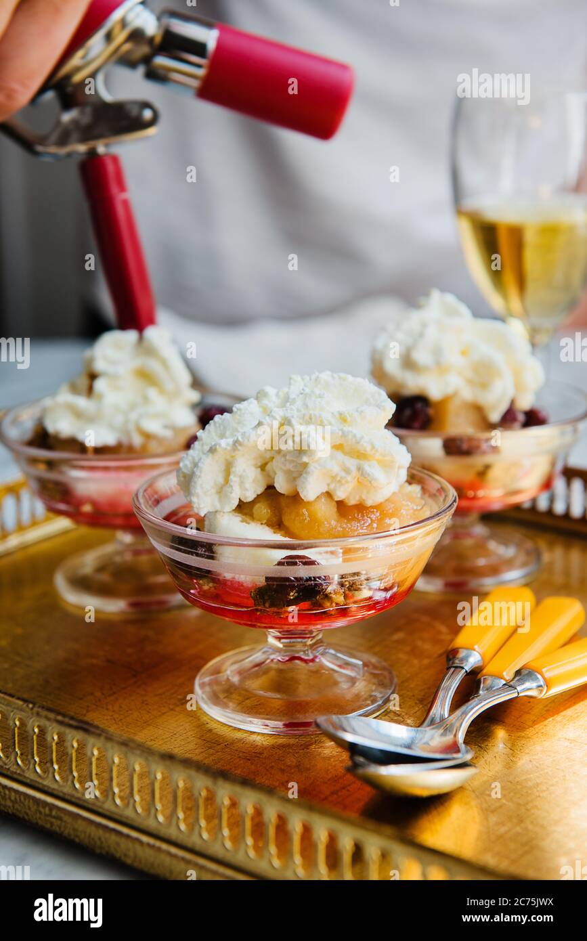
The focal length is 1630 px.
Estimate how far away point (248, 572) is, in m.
0.47
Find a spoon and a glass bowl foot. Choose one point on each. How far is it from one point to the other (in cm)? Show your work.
Spoon: pixel (480, 643), depth ≈ 51.6 cm
Glass bowl foot: pixel (292, 684), depth ≈ 51.1 cm
Gap in the image plane ≈ 6.1 cm
Depth gap = 51.6 − 51.1 = 0.5 cm
Total distance = √(gap in the image plane² + depth gap²) = √(6.1² + 0.5²) = 6.1 cm
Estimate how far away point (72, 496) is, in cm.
60.0
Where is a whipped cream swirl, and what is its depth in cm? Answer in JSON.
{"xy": [300, 451], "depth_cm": 46.6}
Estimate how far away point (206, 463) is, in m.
0.48
